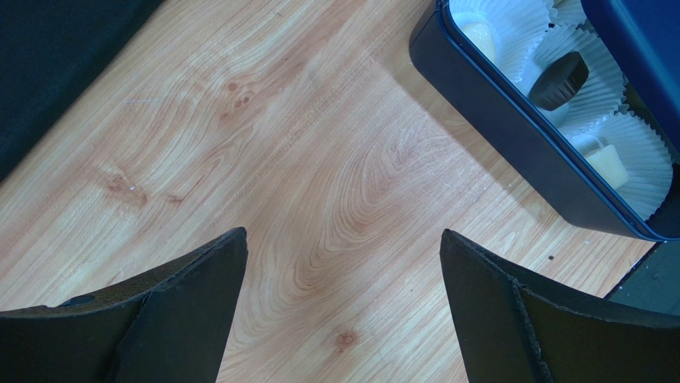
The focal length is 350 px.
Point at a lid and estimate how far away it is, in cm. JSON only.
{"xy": [636, 25], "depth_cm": 15.8}
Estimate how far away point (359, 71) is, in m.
0.22
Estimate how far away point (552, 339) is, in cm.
6.9
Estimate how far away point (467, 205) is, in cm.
22.9
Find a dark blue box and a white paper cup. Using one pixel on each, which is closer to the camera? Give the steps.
Dark blue box: at (447, 57), depth: about 18.3 cm
White paper cup: at (624, 132), depth: about 21.0 cm
Compare the depths: 18.3 < 21.0
Closer to the camera: dark blue box
